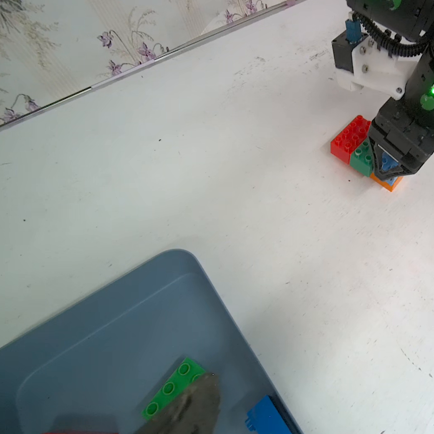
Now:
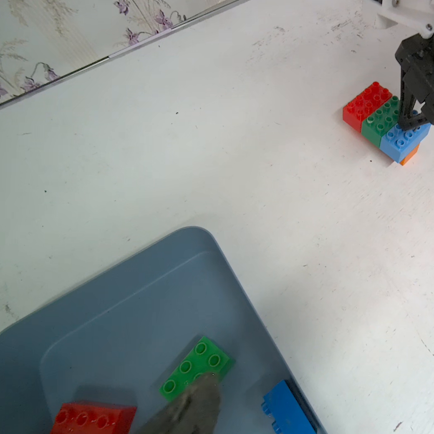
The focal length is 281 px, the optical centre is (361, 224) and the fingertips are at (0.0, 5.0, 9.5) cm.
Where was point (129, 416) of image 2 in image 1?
out of view
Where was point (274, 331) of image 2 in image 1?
[258, 349]
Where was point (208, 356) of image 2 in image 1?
[191, 376]
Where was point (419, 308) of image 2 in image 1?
[398, 319]
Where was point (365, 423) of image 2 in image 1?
out of view
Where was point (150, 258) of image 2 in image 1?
[133, 282]
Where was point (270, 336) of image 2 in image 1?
[254, 353]
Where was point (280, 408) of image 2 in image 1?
[264, 424]
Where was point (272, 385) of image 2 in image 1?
[255, 401]
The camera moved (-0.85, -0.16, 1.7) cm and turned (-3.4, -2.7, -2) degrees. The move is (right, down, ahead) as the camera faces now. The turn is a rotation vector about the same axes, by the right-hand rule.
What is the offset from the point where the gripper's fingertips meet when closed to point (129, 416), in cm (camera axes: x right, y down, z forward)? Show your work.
Match in image 1: out of view, so can't triangulate
Depth by eye ≈ 23.4 cm
Right of the camera ≈ -19.3 cm
Down from the camera ≈ 15.0 cm
From the fingertips = (right, down, depth) − fingertips = (-19.3, 15.0, 23.4) − (0.0, 5.0, 9.5) = (-19.3, 10.0, 13.9) cm
Between the fingers? no
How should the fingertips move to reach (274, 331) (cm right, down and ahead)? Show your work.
Match in image 1: (258, 349)
Lens distortion: small
Without the rotation = (258, 349) rotated by (3.4, 2.7, 2) degrees = (271, 324)
Disparity in y = 324 − 331 = -7 px, too small to triangulate
Depth by eye ≈ 27.5 cm
Right of the camera ≈ -8.5 cm
Down from the camera ≈ 9.8 cm
From the fingertips = (right, down, depth) − fingertips = (-8.5, 9.8, 27.5) − (0.0, 5.0, 9.5) = (-8.5, 4.8, 18.0) cm
Between the fingers? no
